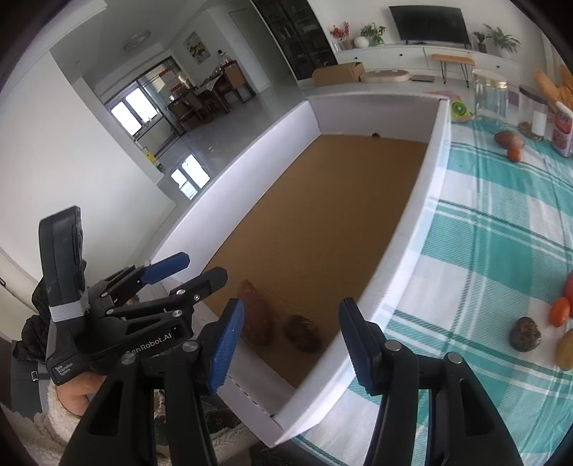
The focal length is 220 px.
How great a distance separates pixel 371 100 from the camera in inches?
12.36

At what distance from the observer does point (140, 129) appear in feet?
11.771

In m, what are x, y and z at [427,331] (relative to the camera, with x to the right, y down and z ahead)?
(0.139, 0.086, 0.181)

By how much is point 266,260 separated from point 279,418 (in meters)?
0.221

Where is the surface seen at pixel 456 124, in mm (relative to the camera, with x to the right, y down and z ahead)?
(355, -260, 316)

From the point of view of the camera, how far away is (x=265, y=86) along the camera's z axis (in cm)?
350.9

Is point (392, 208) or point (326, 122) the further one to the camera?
point (326, 122)

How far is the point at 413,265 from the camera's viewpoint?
212 millimetres

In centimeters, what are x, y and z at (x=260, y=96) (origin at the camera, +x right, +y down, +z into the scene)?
(-54.0, -270.9, 328.4)

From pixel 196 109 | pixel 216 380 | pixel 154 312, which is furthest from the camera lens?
pixel 196 109

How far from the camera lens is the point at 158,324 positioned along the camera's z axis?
0.104 m

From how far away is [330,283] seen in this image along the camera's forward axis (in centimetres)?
25.3

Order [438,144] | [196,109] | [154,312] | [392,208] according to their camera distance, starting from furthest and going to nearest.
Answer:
1. [196,109]
2. [392,208]
3. [438,144]
4. [154,312]

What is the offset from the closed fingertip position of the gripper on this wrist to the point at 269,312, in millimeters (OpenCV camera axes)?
(-27, 44, 134)

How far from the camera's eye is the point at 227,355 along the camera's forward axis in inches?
3.31

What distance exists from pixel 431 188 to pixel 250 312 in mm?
239

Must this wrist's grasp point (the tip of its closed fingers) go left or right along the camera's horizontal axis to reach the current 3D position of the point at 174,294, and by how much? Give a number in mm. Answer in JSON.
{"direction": "left", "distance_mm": 80}

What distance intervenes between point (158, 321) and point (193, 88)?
17.003 ft

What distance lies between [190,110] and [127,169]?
3.369 meters

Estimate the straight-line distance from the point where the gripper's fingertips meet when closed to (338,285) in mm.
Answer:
129

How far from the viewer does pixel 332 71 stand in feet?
6.597

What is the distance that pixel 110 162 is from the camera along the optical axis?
4.124ft

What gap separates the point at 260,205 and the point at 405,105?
0.319 meters

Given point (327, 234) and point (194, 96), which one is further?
point (194, 96)

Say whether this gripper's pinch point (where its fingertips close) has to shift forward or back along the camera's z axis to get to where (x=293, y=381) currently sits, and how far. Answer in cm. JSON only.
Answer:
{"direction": "forward", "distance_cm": 7.4}

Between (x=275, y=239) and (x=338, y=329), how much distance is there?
0.162 metres
